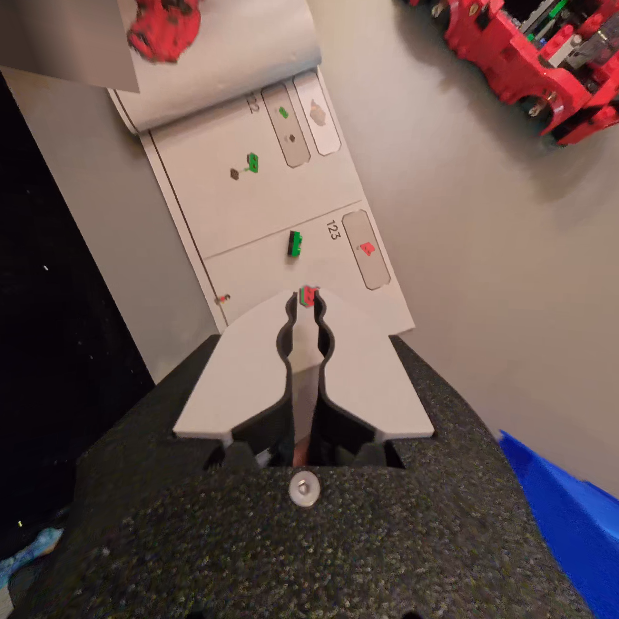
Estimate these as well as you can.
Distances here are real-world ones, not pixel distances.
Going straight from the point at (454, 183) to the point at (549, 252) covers 8.1 centimeters.
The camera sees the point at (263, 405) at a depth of 7.0 centimeters.
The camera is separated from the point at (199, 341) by 17.8 centimeters.
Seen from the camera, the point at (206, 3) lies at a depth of 15.7 centimeters.
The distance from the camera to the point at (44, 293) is 17.3 centimeters.
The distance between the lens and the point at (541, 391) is 18.2 centimeters.
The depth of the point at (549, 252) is 18.0 centimeters.
